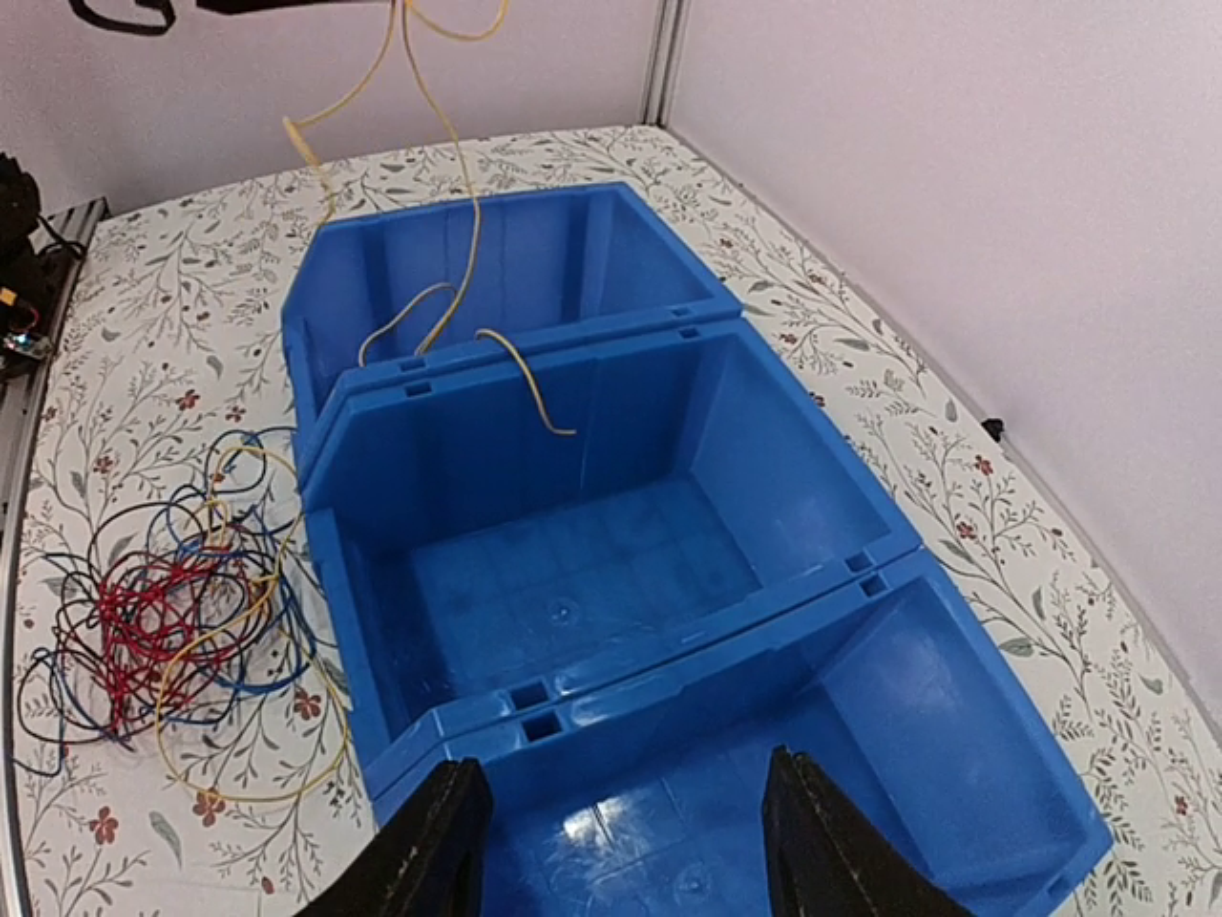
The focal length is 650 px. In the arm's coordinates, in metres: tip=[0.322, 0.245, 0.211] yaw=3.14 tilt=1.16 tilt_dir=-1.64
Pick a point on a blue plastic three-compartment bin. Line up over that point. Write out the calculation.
Blue plastic three-compartment bin: at (625, 606)
Spot straight below the gripper: (555, 875)
Gap right in the image ≈ 0.035 m
Gap up in the image ≈ 0.139 m
Image right, in the arm's axes = (cos(yaw), sin(yaw)) = (cos(3.14), sin(3.14)) = (-1.000, 0.002)
Image up, in the arm's axes = (-sin(yaw), cos(yaw)) = (-0.002, -1.000)
Move = gap right × image right + gap up × image up = 0.035 × (-1.000, 0.002) + 0.139 × (-0.002, -1.000) = (-0.035, -0.139) m
Goal = tip + move = (0.322, 0.245) + (-0.035, -0.139) = (0.287, 0.106) m
Length of the move = √((-0.035)² + (-0.139)²) = 0.143 m
Lined up before moving (within 0.02 m)? 0.143 ≥ 0.02, so no
